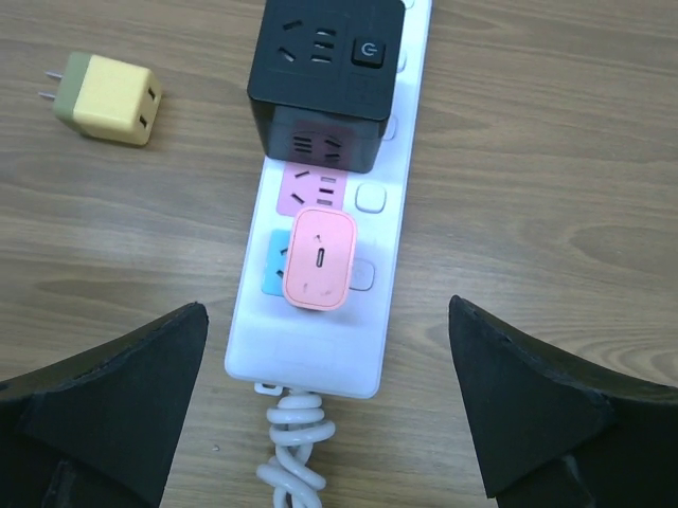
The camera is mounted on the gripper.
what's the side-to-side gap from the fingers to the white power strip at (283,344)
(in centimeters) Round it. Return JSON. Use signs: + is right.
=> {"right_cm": -2}
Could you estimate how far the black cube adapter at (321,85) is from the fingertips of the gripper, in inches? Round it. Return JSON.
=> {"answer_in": 4}
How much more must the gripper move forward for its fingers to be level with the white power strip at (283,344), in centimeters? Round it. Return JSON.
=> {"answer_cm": 2}
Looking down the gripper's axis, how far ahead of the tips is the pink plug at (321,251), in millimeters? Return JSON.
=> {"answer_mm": 36}
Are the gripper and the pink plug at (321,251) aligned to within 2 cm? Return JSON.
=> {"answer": true}
